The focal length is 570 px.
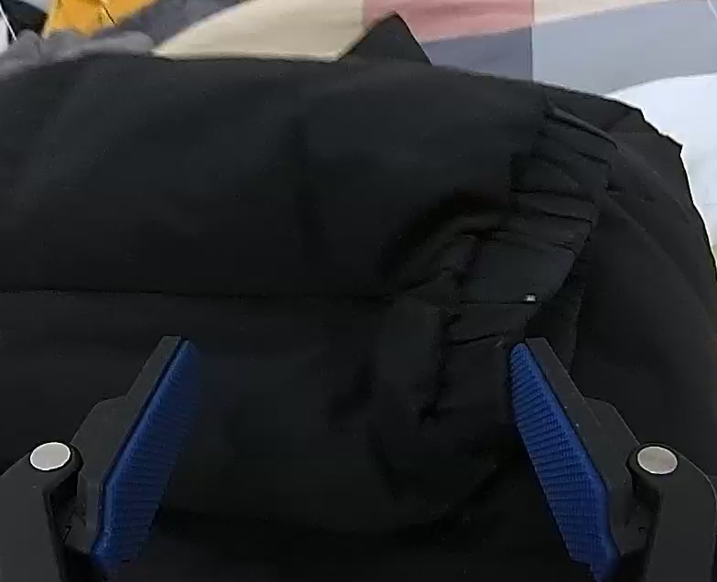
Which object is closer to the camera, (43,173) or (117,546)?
(117,546)

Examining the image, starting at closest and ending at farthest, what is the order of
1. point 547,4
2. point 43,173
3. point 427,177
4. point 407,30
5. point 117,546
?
point 117,546
point 427,177
point 43,173
point 407,30
point 547,4

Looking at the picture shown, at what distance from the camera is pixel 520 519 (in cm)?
13.9

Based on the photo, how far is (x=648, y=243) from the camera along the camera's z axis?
6.48 inches

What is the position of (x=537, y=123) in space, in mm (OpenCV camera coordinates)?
(49, -44, 143)

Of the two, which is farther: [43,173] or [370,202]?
[43,173]

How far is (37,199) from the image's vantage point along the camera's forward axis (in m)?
0.160

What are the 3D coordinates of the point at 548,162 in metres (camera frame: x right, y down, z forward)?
(0.051, -0.033, 0.142)

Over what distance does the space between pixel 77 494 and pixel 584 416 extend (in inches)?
3.23

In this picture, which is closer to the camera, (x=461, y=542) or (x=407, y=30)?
(x=461, y=542)

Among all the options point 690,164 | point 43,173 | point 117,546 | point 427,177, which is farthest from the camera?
point 690,164

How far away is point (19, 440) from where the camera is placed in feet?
0.490

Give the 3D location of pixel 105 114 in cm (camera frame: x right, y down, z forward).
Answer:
(-8.4, -5.6, 16.6)

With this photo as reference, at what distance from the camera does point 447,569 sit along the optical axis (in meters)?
0.146

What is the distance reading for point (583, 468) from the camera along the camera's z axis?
0.260ft

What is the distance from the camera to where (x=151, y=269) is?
0.154 m

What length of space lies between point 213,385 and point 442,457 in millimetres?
63

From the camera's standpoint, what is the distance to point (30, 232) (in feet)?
0.523

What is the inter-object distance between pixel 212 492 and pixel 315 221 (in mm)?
81

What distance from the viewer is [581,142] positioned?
144 millimetres

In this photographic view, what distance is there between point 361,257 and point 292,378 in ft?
0.120

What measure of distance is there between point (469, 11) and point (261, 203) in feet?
1.517

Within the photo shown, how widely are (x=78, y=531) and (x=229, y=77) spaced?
0.458 feet
